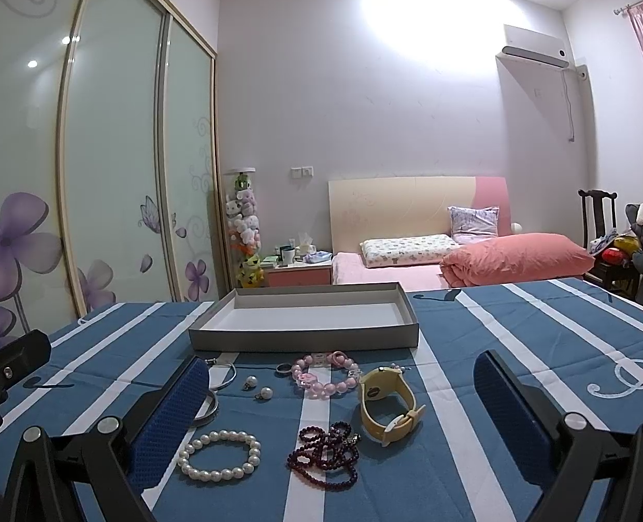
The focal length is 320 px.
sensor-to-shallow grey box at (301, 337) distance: 0.4 metres
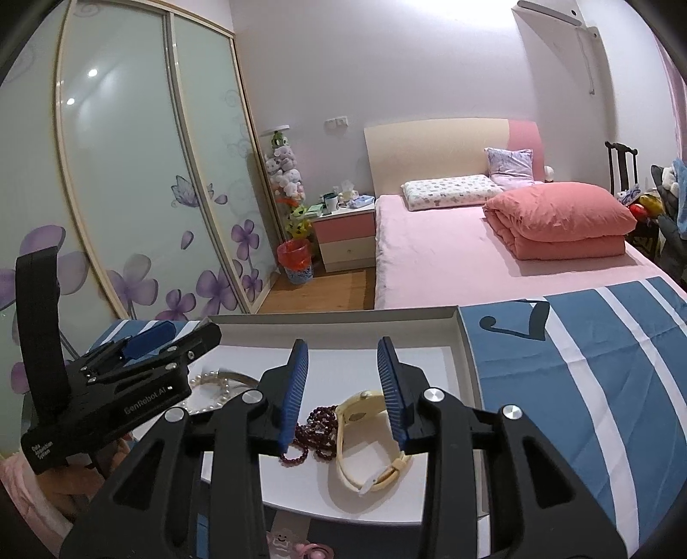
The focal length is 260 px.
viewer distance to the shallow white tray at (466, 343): 0.2 metres
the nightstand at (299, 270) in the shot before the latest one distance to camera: 2.2 metres
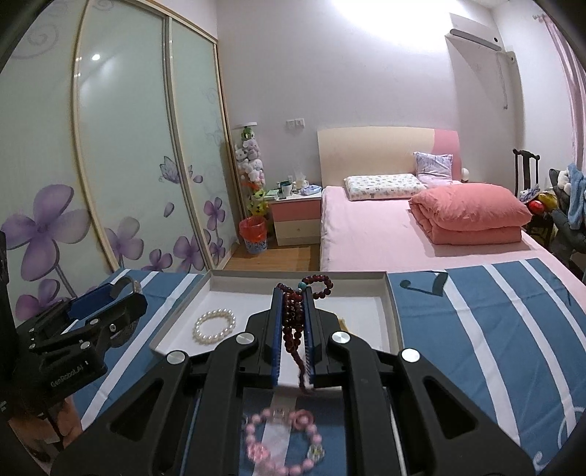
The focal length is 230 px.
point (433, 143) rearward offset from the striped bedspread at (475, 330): 1.5 metres
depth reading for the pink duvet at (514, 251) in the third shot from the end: 1.2 metres
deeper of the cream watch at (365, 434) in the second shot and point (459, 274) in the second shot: point (459, 274) in the second shot
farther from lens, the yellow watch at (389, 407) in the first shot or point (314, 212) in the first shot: point (314, 212) in the first shot
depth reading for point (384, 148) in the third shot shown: 1.9 metres
